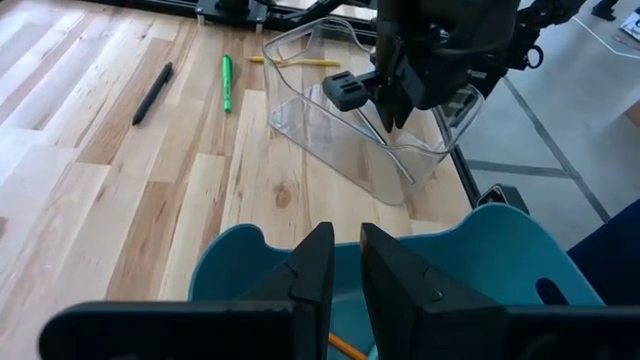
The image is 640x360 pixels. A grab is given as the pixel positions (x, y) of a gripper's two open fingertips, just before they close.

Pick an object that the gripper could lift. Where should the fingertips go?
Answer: [[410, 142], [418, 180]]

